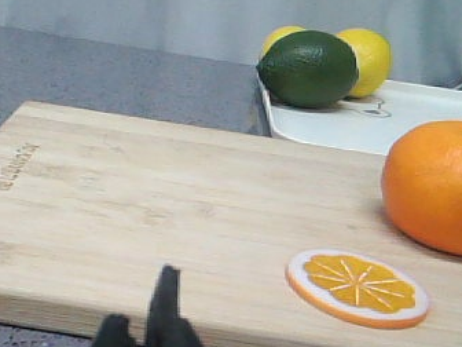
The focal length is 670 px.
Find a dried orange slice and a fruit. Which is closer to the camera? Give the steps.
Dried orange slice: at (354, 287), depth ≈ 28.1 cm
Fruit: at (461, 181), depth ≈ 31.3 cm
Comparison: 28.1 < 31.3
Closer to the camera: dried orange slice
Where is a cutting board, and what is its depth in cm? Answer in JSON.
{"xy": [55, 229], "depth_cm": 30.2}
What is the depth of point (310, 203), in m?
0.370
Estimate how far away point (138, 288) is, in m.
0.266
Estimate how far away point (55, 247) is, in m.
0.288
